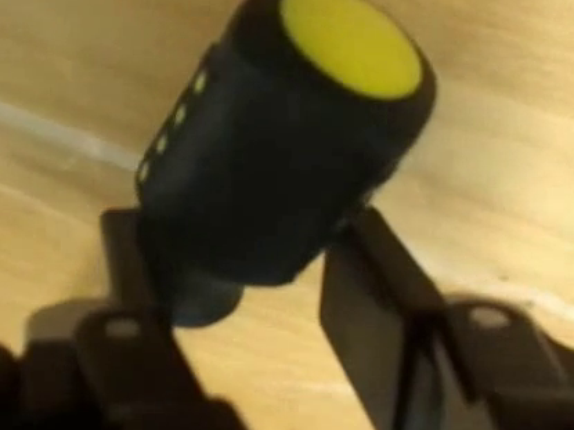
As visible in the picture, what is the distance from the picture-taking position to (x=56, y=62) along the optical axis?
168mm

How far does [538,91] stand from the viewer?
17.6cm

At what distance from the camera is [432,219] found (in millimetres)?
196

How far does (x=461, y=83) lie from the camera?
0.174 m

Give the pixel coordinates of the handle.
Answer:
(274, 126)

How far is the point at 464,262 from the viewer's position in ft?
0.671
